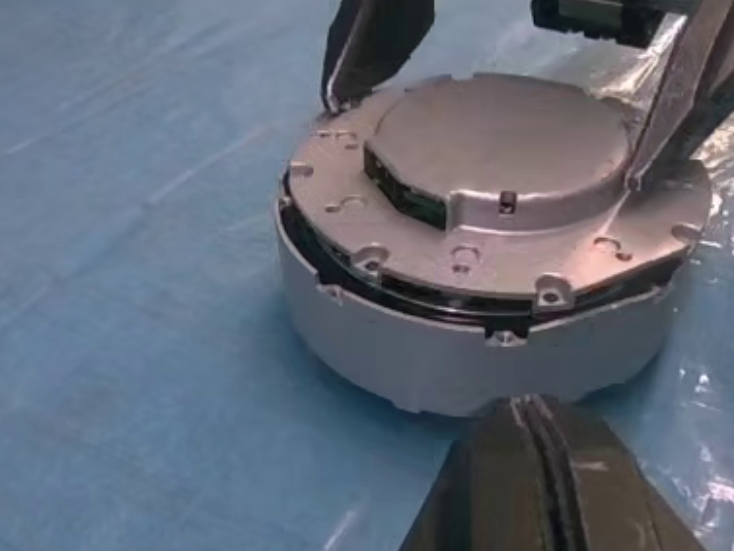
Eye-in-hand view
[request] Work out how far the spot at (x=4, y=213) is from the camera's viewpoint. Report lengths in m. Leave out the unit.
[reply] 0.237
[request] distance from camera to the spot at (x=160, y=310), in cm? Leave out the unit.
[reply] 19.9
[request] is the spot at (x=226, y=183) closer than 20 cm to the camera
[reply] nope
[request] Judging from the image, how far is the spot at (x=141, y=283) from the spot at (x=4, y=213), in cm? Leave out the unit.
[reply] 5.9
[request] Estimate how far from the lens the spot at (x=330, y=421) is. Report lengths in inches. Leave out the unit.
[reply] 6.6
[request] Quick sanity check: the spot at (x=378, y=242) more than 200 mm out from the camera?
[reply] nope
